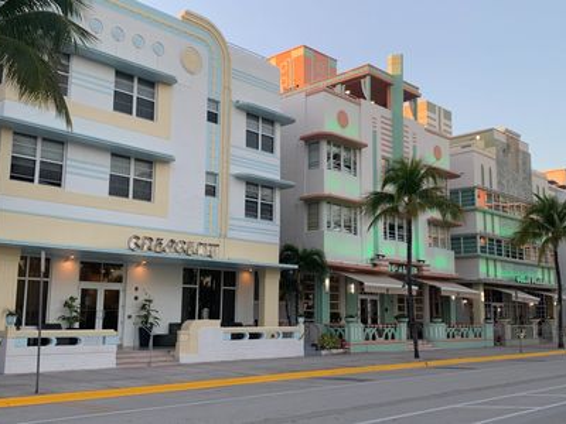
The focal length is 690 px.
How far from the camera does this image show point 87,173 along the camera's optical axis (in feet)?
80.0

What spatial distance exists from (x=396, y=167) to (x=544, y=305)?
93.7 ft

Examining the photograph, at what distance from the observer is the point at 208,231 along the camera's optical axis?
27771 mm

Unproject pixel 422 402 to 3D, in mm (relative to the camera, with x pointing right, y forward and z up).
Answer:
(2892, 14322, -3948)

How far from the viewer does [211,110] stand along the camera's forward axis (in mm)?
28724

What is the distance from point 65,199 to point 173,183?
4.56 meters

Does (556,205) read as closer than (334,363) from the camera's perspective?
No

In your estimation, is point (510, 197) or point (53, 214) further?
point (510, 197)

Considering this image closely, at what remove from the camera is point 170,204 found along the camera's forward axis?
87.1 ft

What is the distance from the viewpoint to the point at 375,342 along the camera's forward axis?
3197cm

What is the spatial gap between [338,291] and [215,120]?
1119 cm

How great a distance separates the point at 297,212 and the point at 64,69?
1397 centimetres

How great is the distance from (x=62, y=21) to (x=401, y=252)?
2500 centimetres

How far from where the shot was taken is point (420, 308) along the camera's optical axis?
3994 cm

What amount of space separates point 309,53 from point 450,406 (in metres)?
32.5

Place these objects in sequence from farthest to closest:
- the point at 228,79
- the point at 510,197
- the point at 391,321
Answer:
the point at 510,197, the point at 391,321, the point at 228,79

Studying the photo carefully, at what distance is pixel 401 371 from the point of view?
23858 mm

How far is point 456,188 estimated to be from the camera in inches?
1757

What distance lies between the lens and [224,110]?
2898cm

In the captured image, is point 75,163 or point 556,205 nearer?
point 75,163

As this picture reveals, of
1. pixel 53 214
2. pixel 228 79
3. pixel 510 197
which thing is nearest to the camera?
pixel 53 214

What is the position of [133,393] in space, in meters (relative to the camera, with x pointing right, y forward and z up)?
(-3.54, 16.48, -4.31)

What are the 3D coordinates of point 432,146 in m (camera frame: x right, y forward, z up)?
(8.86, 40.95, 3.90)
